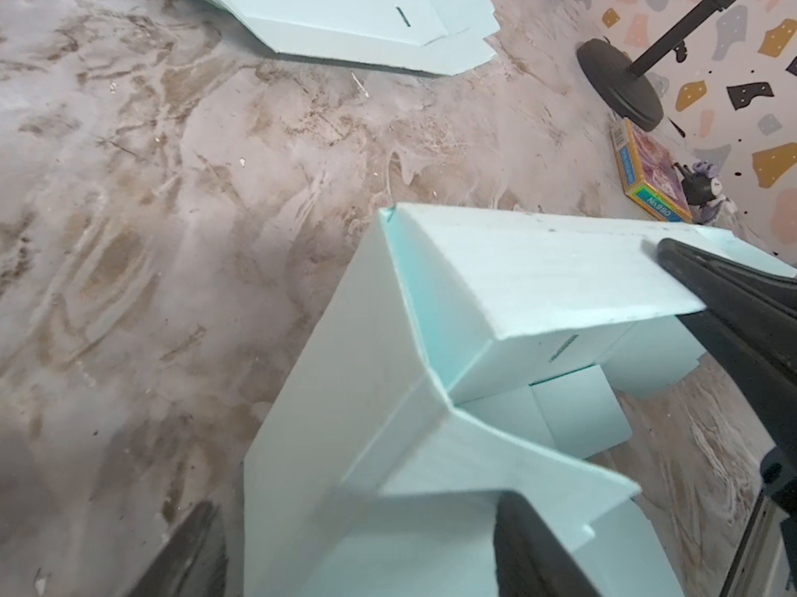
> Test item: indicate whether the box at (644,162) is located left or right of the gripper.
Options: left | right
right
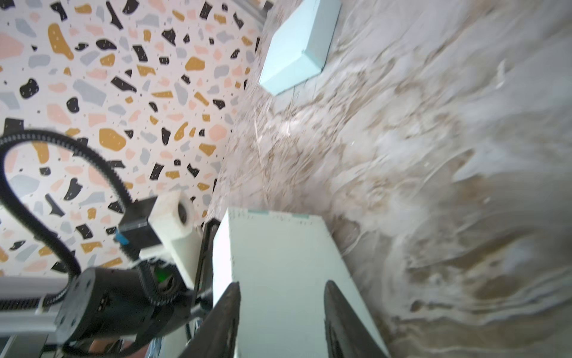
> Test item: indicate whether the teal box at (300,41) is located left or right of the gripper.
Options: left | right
right
